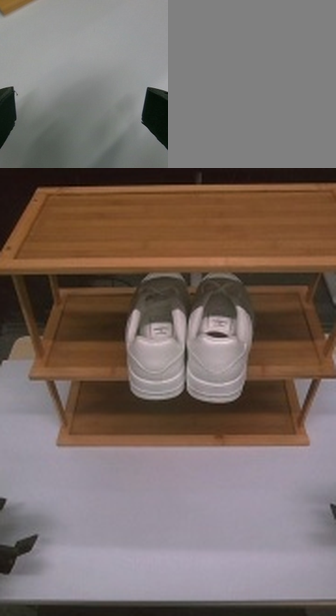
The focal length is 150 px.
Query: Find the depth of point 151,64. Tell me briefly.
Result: The picture puts point 151,64 at a depth of 6.2 inches.
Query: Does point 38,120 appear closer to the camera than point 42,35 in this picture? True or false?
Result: True.
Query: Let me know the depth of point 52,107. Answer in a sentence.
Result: Seen from the camera, point 52,107 lies at a depth of 5.1 inches.
